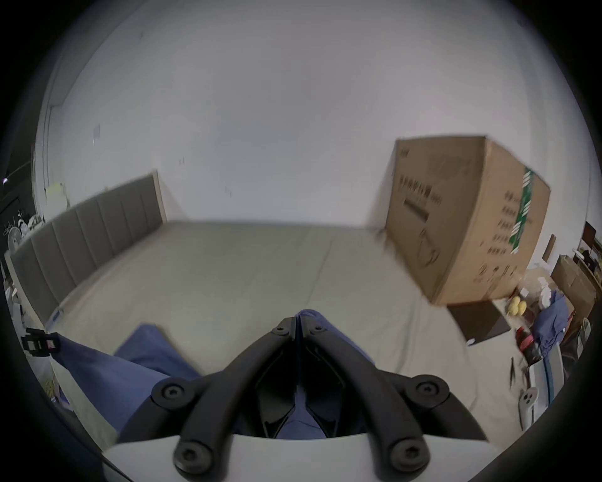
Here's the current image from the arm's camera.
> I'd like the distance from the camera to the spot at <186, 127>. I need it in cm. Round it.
80 centimetres from the camera.
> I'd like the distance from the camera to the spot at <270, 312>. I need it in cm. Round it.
44 centimetres from the camera.
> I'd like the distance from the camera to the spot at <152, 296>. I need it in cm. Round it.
44 centimetres from the camera.
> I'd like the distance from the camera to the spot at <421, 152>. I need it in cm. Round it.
53 centimetres from the camera.
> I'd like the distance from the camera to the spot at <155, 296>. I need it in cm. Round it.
44 centimetres from the camera.
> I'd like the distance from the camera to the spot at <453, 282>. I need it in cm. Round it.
39 centimetres from the camera.
